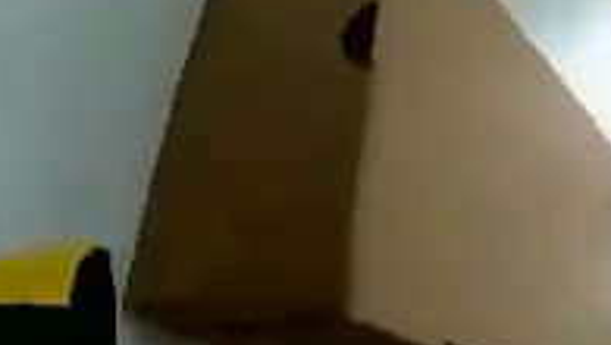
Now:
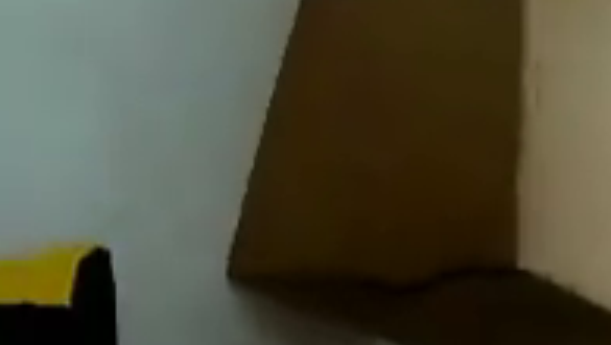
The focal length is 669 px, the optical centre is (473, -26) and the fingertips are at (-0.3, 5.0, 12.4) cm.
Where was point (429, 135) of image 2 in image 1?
[292, 199]
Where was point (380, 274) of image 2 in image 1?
[243, 311]
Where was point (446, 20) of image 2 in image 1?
[307, 85]
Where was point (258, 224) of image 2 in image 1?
[148, 261]
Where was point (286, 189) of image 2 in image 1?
[169, 231]
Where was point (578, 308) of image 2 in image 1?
out of view
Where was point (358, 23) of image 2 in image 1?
[236, 77]
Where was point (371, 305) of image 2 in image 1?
[234, 339]
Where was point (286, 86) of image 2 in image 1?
[174, 133]
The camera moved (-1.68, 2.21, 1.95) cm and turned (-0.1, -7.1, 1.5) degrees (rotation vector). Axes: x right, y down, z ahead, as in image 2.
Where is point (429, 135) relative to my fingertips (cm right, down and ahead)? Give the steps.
In image 1: (292, 199)
Lens distortion: too large to triangulate
Estimated depth ≈ 14.6 cm
Right of the camera = (x - centre x) * depth / focal length = (429 - 473) * 14.6 / 669 = -1.0 cm
Down from the camera = (y - centre y) * depth / focal length = (135 - (-26)) * 14.6 / 669 = 3.5 cm
From the fingertips = (right, down, depth) - fingertips = (-1.0, 3.5, 14.6) - (-0.3, 5.0, 12.4) = (-0.7, -1.5, 2.2) cm
Between the fingers? no
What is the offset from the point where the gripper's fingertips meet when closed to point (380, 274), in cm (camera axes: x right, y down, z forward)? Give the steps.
In image 1: (243, 311)
Lens distortion: too large to triangulate
Estimated depth ≈ 13.0 cm
Right of the camera ≈ -1.9 cm
Down from the camera ≈ 6.3 cm
From the fingertips = (right, down, depth) - fingertips = (-1.9, 6.3, 13.0) - (-0.3, 5.0, 12.4) = (-1.6, 1.3, 0.6) cm
Between the fingers? maybe
